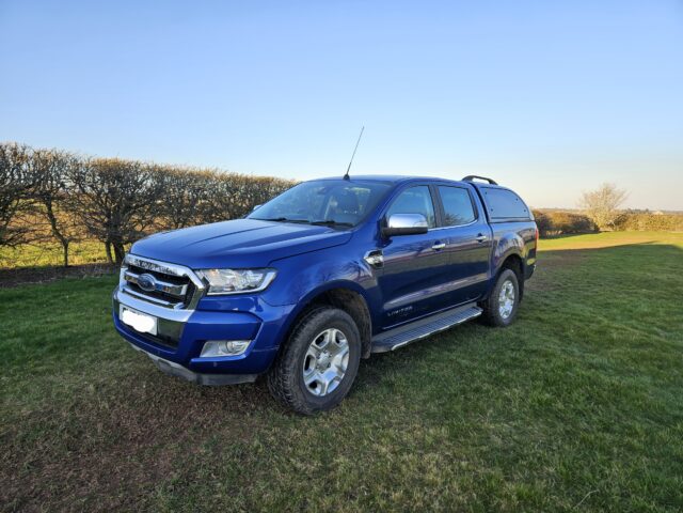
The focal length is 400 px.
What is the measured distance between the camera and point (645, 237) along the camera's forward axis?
74.7 feet

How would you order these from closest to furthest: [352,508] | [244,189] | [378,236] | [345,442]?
1. [352,508]
2. [345,442]
3. [378,236]
4. [244,189]

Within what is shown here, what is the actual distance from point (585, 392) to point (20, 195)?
888 centimetres

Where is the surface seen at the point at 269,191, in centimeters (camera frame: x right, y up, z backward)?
(-215, 193, -1183)

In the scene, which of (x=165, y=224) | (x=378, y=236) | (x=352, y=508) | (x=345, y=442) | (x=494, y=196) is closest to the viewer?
(x=352, y=508)

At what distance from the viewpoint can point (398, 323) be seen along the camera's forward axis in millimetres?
3656

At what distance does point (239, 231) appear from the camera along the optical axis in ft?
10.7

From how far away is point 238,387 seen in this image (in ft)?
11.0

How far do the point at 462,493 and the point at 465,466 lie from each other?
0.22 m

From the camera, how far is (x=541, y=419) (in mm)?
2902

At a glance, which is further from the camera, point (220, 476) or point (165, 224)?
point (165, 224)

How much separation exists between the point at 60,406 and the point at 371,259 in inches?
103

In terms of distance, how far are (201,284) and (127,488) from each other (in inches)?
47.1

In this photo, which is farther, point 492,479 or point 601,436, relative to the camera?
point 601,436

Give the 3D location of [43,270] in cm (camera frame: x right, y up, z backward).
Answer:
(-574, -28, -762)

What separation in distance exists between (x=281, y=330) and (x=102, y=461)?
4.29 ft

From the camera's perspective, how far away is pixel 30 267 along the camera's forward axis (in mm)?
7574

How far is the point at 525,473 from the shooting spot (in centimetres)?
231

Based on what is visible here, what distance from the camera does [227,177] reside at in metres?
10.8

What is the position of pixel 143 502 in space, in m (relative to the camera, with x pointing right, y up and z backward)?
(-1.05, -1.30, -2.09)

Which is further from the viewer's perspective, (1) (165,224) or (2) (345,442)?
(1) (165,224)

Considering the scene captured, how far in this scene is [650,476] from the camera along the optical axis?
228 cm

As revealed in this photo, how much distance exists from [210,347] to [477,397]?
2.12 m
